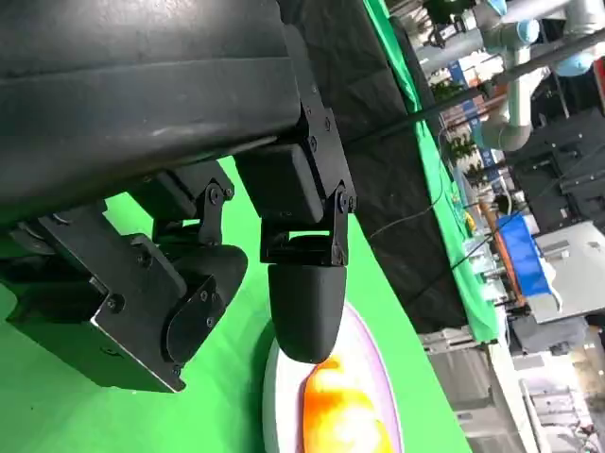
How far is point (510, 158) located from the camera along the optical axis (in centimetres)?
233.0

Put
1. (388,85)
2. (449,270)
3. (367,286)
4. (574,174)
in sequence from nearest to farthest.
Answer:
(367,286) < (388,85) < (449,270) < (574,174)

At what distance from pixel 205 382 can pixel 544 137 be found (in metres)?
2.609

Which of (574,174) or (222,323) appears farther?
(574,174)

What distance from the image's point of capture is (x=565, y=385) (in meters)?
4.466

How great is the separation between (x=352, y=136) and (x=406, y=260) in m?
0.373

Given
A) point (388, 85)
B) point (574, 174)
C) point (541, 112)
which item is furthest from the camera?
point (541, 112)

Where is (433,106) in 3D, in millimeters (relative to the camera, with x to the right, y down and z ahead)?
(279, -271, 822)

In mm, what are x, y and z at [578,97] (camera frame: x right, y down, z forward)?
(3866, -1874, 5260)

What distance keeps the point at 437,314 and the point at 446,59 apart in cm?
109.2

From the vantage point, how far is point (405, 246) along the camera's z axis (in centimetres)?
101.9

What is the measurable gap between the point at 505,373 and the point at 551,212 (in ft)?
4.479

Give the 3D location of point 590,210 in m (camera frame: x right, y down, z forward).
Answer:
(1.560, -0.094, 2.030)

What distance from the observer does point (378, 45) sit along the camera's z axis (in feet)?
2.707

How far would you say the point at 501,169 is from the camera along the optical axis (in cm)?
236.6

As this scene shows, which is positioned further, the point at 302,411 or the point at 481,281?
the point at 481,281

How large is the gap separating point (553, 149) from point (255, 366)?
8.311ft

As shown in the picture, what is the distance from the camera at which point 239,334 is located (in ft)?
0.790

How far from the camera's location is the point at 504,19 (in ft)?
4.356

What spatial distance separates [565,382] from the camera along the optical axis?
14.667 feet

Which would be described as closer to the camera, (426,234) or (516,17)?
(426,234)

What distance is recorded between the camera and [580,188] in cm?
208.2

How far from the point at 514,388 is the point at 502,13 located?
132.3cm
